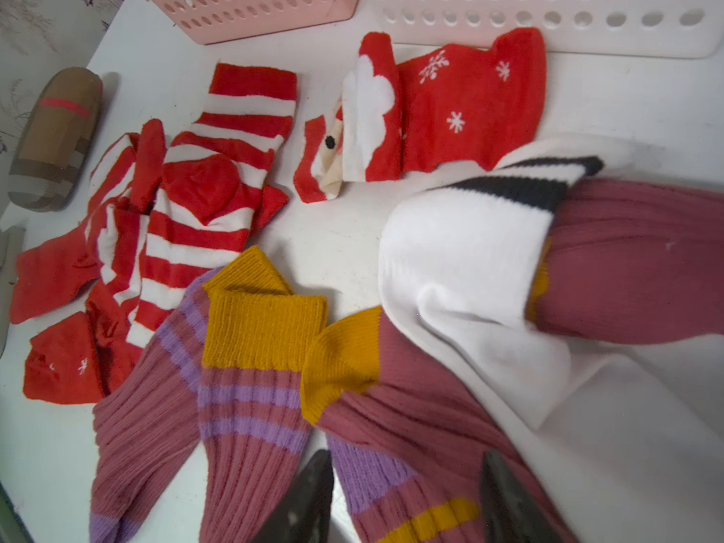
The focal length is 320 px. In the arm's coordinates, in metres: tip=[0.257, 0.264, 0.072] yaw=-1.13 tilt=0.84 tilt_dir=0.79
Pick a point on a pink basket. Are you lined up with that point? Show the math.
Pink basket: at (212, 20)
Spot straight below the gripper: (423, 457)
Offset right in the image ≈ -0.202 m
Offset up in the image ≈ 0.322 m
Image right, in the arm's axes = (cos(yaw), sin(yaw)) = (cos(-1.13), sin(-1.13)) = (0.427, -0.904)
Image up, in the arm's axes = (-sin(yaw), cos(yaw)) = (0.904, 0.427)
Move = offset right × image right + offset up × image up = -0.202 × (0.427, -0.904) + 0.322 × (0.904, 0.427) = (0.205, 0.320) m
Goal = tip + move = (0.257, 0.264) + (0.205, 0.320) = (0.462, 0.584) m
Distance to move = √(0.205² + 0.320²) = 0.380 m
Lined up (within 0.02 m)? 0.380 ≥ 0.02, so no
